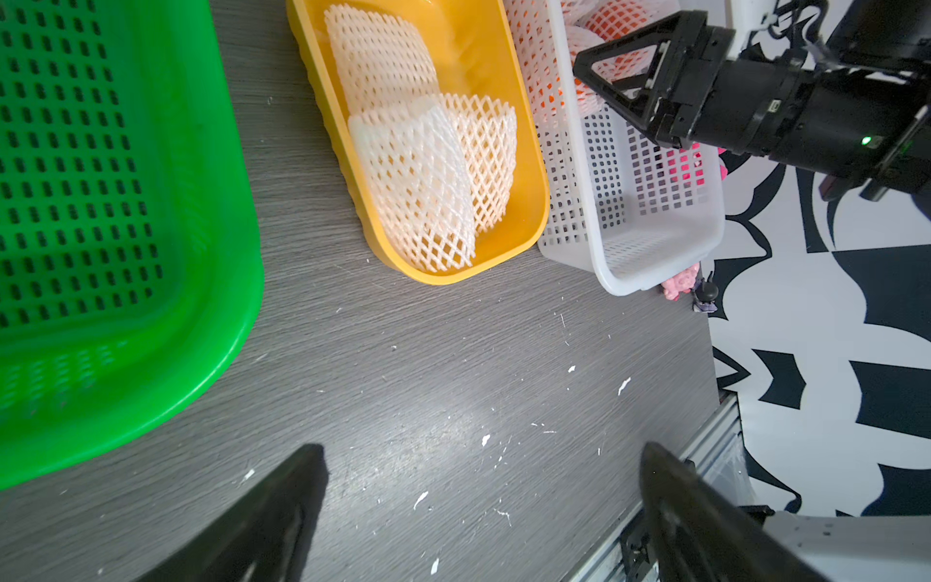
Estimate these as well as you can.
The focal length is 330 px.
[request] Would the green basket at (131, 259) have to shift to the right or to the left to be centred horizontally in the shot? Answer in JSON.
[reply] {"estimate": "right"}
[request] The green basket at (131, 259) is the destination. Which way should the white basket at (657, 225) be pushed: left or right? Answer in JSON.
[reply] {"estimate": "left"}
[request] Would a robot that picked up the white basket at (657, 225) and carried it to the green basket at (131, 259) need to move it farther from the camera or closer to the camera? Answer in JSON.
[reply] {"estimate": "closer"}
